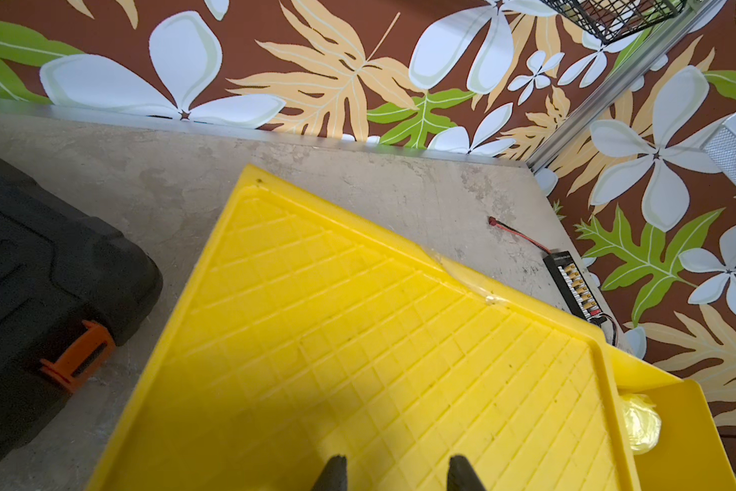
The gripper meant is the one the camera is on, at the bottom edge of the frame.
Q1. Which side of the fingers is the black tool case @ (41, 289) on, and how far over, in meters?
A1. My estimate is 0.210 m to the left.

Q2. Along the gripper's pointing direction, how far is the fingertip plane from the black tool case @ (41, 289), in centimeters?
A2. Close to 11.2 cm.

